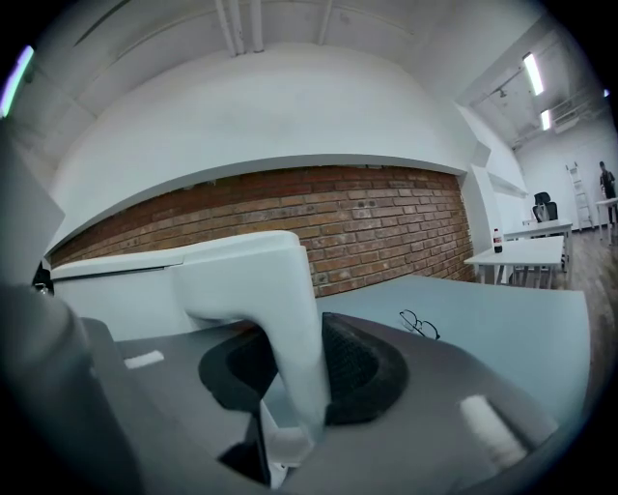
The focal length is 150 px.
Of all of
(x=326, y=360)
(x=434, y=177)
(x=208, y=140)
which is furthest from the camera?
(x=434, y=177)

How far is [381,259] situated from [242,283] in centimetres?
81.6

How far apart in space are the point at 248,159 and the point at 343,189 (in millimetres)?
505

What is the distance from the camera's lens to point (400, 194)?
31.83 inches

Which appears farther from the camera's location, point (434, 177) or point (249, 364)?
point (434, 177)

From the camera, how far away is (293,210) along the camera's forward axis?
2.356ft

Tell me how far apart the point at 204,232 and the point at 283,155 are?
54.7cm

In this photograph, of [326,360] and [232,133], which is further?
[232,133]

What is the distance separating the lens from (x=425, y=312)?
0.33m

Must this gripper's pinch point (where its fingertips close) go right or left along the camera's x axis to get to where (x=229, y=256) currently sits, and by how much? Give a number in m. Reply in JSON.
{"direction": "left", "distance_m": 0.031}

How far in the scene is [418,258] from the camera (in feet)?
2.56

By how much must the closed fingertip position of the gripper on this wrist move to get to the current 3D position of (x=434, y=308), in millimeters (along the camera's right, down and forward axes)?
(379, 144, 219)

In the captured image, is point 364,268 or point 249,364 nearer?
point 249,364

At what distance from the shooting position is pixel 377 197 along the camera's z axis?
783mm

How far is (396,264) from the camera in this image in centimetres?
75.5

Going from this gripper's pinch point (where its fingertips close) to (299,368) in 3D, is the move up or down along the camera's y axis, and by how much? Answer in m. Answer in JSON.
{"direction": "down", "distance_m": 0.024}

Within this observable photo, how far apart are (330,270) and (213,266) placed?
678 millimetres

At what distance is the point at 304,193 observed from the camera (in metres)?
0.73

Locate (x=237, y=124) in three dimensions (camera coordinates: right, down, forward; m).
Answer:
(-0.372, -0.620, 0.598)

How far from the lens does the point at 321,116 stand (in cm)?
65.5

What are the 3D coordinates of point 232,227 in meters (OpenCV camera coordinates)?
(-0.375, -0.070, 0.674)

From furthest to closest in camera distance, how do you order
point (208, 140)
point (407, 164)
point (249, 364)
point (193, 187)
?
point (407, 164) > point (193, 187) > point (208, 140) > point (249, 364)

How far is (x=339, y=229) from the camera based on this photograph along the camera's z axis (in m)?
0.74

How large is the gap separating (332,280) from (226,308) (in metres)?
0.68

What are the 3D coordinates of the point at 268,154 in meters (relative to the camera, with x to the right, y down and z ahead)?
(-0.178, -0.402, 0.598)

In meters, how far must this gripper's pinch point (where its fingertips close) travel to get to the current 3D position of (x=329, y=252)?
0.62

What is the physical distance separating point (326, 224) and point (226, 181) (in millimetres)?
585
